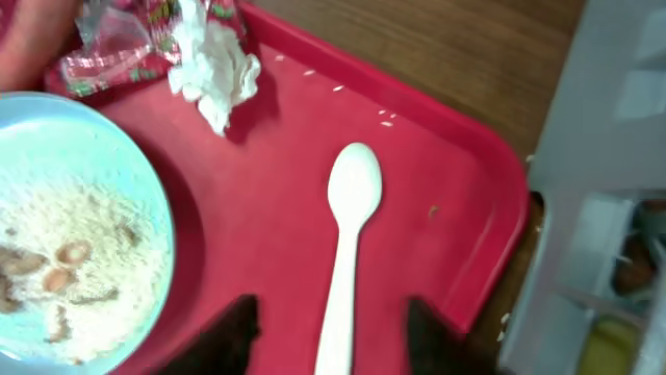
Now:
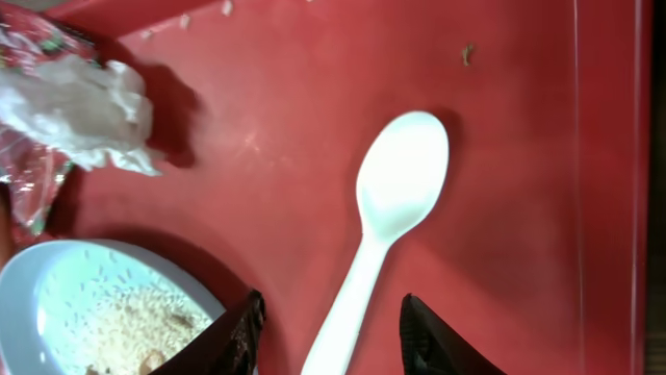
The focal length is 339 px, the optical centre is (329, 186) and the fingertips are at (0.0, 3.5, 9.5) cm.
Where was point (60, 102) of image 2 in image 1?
[213, 54]
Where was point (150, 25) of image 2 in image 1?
[285, 54]
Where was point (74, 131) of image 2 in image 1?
[212, 79]
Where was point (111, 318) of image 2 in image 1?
[65, 194]
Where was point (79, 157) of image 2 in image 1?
[184, 87]
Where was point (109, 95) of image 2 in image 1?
[241, 74]
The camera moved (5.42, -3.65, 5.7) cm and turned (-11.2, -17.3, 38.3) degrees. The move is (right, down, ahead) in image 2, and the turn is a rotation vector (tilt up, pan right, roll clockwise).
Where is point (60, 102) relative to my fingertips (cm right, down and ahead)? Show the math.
In image 1: (213, 54)
Lens distortion: small
With the camera's turn undone = (213, 54) rotated by (11.2, 17.3, -38.3) degrees = (233, 62)
Parallax in x = 233 - 60 = 173 px
Pixels from centre = 233 - 329 = -96 px
Depth = (focal length · move right - pixels from centre · move ahead) / parallax = (339 · 5.42 - (-96) · 5.7) / 173 = (1837.38 - (-547.2)) / 173 = 2384.58 / 173 = 13.8 cm
Right of the camera ≈ -11.1 cm
Down from the camera ≈ -3.5 cm
From the fingertips = (right, down, depth) - fingertips = (-11.1, -3.5, 13.8) - (0.0, 3.5, 9.5) = (-11.1, -7.0, 4.3) cm
Between the fingers? no
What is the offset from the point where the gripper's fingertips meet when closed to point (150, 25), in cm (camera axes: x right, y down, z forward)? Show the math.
In image 1: (285, 54)
Lens distortion: small
With the camera's turn undone = (285, 54) rotated by (11.2, 17.3, -38.3) degrees = (282, 8)
Parallax in x = 282 - 150 = 132 px
Pixels from centre = 282 - 329 = -47 px
Depth = (focal length · move right - pixels from centre · move ahead) / parallax = (339 · 5.42 - (-47) · 5.7) / 132 = (1837.38 - (-267.9)) / 132 = 2105.28 / 132 = 15.9 cm
Right of the camera ≈ -8.5 cm
Down from the camera ≈ -7.7 cm
From the fingertips = (right, down, depth) - fingertips = (-8.5, -7.7, 15.9) - (0.0, 3.5, 9.5) = (-8.5, -11.2, 6.4) cm
Between the fingers? no
